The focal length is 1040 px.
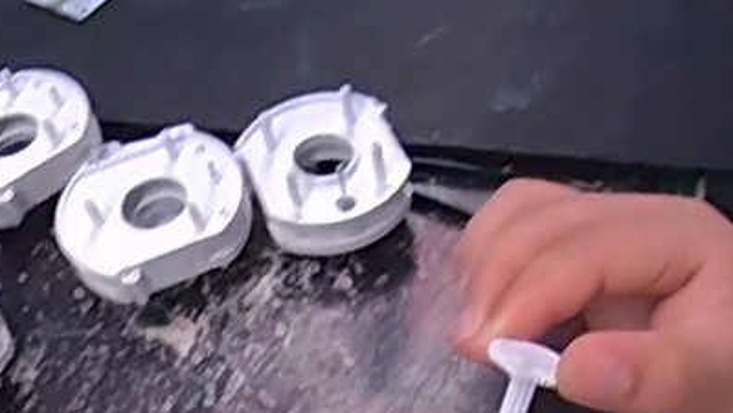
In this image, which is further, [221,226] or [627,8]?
[627,8]

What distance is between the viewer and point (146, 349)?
388 millimetres

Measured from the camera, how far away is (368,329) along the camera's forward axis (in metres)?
0.39

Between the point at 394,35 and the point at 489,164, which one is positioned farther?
the point at 394,35

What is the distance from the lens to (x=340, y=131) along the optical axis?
1.388 ft

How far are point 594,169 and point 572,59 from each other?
0.07 metres

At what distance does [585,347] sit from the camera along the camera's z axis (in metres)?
0.24

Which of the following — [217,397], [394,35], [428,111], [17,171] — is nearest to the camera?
[217,397]

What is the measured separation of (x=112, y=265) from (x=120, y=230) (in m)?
0.02

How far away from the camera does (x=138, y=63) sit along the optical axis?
0.51 m

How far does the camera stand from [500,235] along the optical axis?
29.3 cm

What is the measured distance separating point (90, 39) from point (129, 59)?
0.082 feet

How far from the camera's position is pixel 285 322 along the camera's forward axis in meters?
0.39

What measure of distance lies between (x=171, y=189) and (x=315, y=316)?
0.08 m

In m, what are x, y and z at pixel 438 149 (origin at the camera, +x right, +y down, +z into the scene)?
(0.030, -0.024, 0.434)

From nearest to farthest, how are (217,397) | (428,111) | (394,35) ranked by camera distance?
(217,397) < (428,111) < (394,35)

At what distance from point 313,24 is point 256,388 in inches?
7.91

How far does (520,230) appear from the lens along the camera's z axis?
29.1 cm

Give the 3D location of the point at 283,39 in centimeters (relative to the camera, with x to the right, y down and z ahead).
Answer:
(-4.0, -8.0, 49.4)

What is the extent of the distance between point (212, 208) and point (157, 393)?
71mm

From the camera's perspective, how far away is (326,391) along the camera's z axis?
369mm

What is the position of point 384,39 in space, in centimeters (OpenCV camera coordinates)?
(0.9, -8.0, 49.8)

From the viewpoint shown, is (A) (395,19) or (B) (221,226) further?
(A) (395,19)
